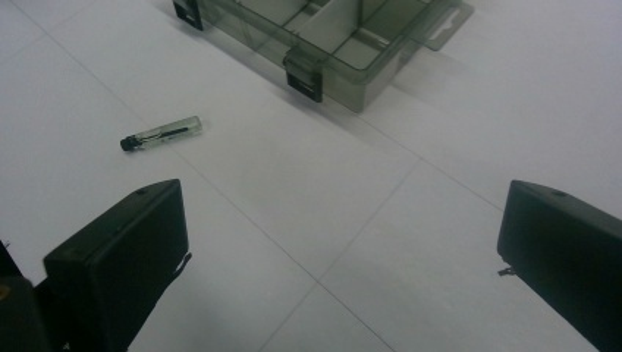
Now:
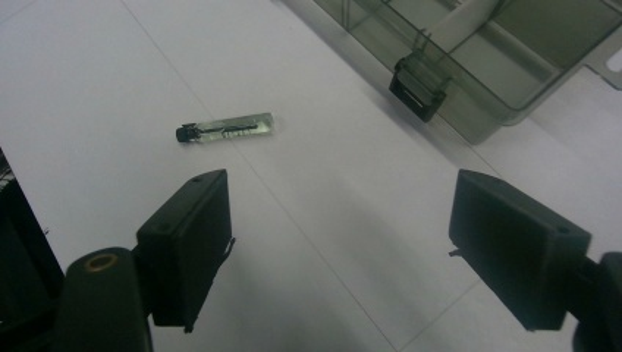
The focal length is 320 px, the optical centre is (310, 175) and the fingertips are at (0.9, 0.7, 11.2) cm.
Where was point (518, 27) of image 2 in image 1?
[377, 27]
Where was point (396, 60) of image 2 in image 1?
[282, 58]
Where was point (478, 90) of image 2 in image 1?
[336, 62]
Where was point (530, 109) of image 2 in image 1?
[373, 69]
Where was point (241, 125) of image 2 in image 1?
[174, 129]
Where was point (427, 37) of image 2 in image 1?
[296, 35]
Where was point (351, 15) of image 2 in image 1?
[252, 37]
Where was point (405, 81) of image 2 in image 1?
[293, 72]
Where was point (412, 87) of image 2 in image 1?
[299, 75]
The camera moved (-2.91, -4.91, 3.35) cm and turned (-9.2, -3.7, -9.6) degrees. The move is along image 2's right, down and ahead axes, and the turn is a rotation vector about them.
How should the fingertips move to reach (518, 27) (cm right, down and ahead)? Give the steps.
Match in image 1: (377, 27)
Lens distortion: small
With the camera's turn undone = (377, 27) rotated by (9.2, 3.7, 9.6) degrees = (437, -27)
Shift in x = 437 - 518 = -81 px
Pixels from centre = 437 - 310 = 127 px
Depth = (focal length × move right - pixels from centre × move ahead) / shift = (320 × (-2.91) - 127 × 3.35) / (-81) = (-931.2 - 425.45) / (-81) = -1356.65 / (-81) = 16.7 cm
Right of the camera ≈ 11.0 cm
Down from the camera ≈ -7.9 cm
Offset = (right, down, depth) - fingertips = (11.0, -7.9, 16.7) - (0.9, 0.7, 11.2) = (10.1, -8.6, 5.5) cm
Between the fingers? no
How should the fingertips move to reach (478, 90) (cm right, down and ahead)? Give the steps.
Match in image 1: (336, 62)
Lens distortion: small
With the camera's turn undone = (336, 62) rotated by (9.2, 3.7, 9.6) degrees = (384, 7)
Shift in x = 384 - 478 = -94 px
Pixels from centre = 384 - 310 = 74 px
Depth = (focal length × move right - pixels from centre × move ahead) / shift = (320 × (-2.91) - 74 × 3.35) / (-94) = (-931.2 - 247.9) / (-94) = -1179.1 / (-94) = 12.5 cm
Right of the camera = (x - centre x) × depth / focal length = (478 - 310) × 12.5 / 320 = 6.6 cm
Down from the camera = (y - centre y) × depth / focal length = (90 - 175) × 12.5 / 320 = -3.3 cm
Offset = (right, down, depth) - fingertips = (6.6, -3.3, 12.5) - (0.9, 0.7, 11.2) = (5.7, -4.0, 1.3) cm
Between the fingers? no
